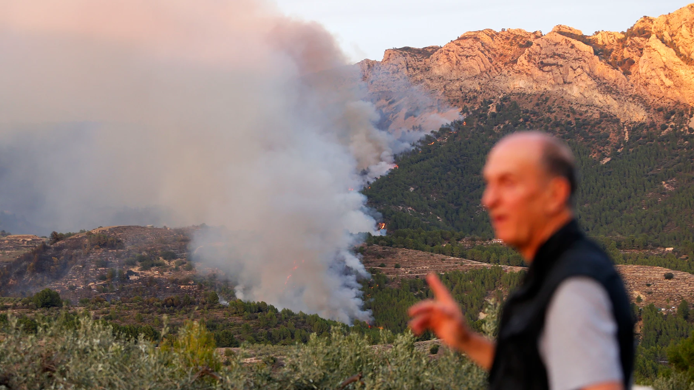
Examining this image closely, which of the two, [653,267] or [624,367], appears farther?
[653,267]

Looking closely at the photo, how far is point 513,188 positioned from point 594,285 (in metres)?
0.42

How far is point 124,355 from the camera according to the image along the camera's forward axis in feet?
38.9

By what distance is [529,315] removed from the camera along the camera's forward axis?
1870mm

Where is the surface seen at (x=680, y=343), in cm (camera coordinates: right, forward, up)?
(1495, 2657, -668)

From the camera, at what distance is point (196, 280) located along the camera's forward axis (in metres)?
76.2

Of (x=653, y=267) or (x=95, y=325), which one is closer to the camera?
(x=95, y=325)

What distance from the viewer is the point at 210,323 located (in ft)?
172

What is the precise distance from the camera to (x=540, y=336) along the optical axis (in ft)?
6.09

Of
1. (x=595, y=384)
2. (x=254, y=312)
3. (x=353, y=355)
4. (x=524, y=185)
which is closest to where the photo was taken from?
(x=595, y=384)

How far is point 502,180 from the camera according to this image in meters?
2.01

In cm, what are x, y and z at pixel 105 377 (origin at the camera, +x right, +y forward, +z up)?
(-403, 985, -306)

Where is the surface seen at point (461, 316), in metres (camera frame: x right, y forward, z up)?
(0.46, 2.40, -0.49)

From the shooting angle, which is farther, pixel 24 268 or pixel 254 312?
pixel 24 268

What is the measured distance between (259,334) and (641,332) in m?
35.1

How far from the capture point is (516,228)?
2.04 m

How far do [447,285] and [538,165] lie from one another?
237ft

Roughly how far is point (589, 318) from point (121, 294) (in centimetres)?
7300

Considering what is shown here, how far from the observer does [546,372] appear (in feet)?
6.18

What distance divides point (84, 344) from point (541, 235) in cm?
1144

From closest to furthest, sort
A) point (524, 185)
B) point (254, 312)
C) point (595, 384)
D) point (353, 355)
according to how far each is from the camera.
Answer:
1. point (595, 384)
2. point (524, 185)
3. point (353, 355)
4. point (254, 312)

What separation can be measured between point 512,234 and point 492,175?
22 centimetres

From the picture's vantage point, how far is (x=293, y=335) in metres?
52.8
